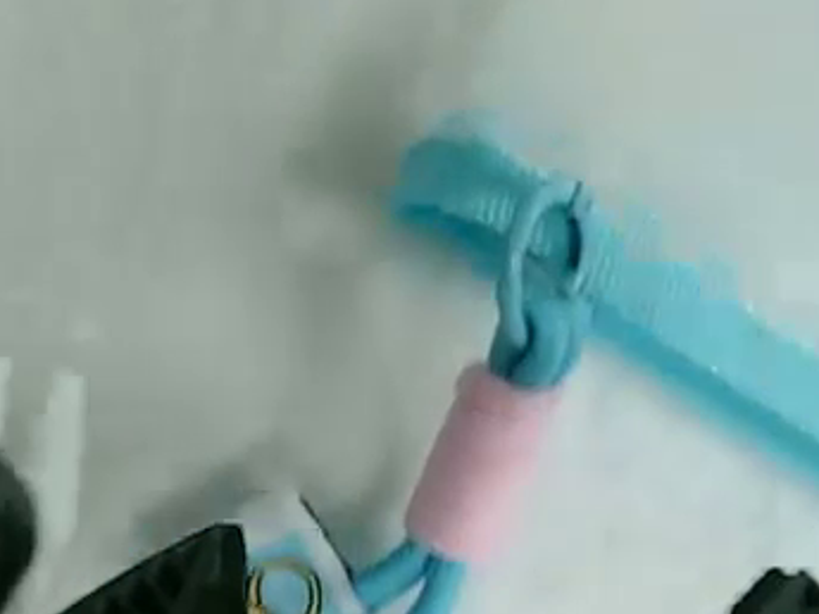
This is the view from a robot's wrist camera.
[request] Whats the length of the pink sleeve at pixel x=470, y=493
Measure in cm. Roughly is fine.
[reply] about 3 centimetres
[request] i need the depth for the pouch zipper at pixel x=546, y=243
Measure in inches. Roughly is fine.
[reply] about 6 inches
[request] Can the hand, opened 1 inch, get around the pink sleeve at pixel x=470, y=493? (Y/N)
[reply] Y
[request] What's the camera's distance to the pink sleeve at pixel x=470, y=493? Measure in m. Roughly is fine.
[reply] about 0.17 metres
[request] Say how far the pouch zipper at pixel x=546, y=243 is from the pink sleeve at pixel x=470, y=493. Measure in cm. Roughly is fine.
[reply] about 4 centimetres
